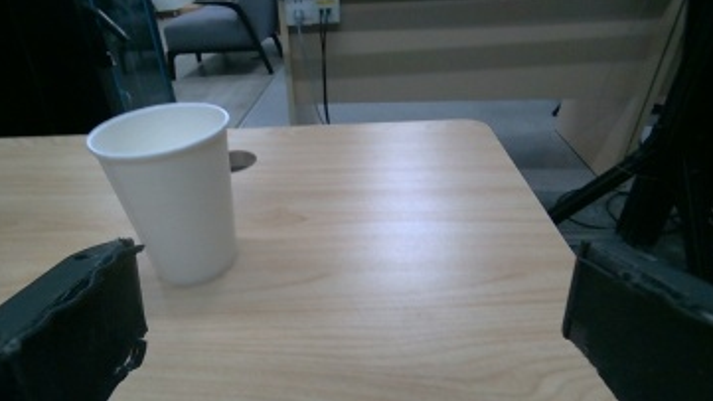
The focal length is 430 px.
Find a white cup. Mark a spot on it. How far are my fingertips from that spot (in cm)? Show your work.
Where the fingertips would meet: pixel (350, 253), depth ~ 11.2 cm
White cup: pixel (188, 188), depth ~ 22.0 cm
Ahead = object depth - fingertip depth = 22.0 - 11.2 = 10.8 cm
Right of the fingertips ~ -7.4 cm
Down from the fingertips ~ -2.7 cm
Straight-line distance = sqrt(ahead**2 + right**2 + down**2) = sqrt(10.8**2 + (-7.4)**2 + (-2.7)**2) = 13.4 cm
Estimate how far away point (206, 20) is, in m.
2.961
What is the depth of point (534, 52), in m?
1.359
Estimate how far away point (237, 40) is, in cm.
305.3
